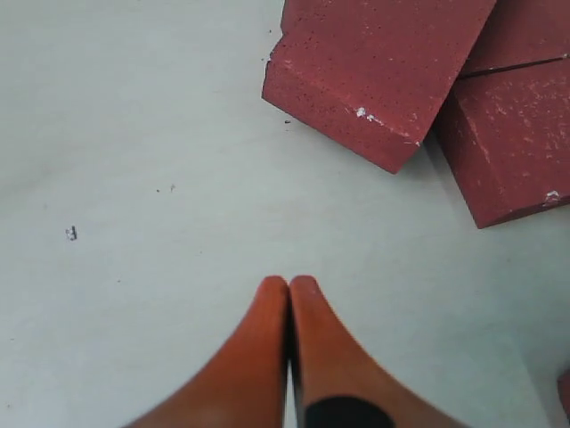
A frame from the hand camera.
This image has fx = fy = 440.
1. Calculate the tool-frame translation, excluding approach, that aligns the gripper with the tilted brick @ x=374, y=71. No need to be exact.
Right: 6 centimeters, then up: 4 centimeters.
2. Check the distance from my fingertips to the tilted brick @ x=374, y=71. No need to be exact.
24 centimeters.
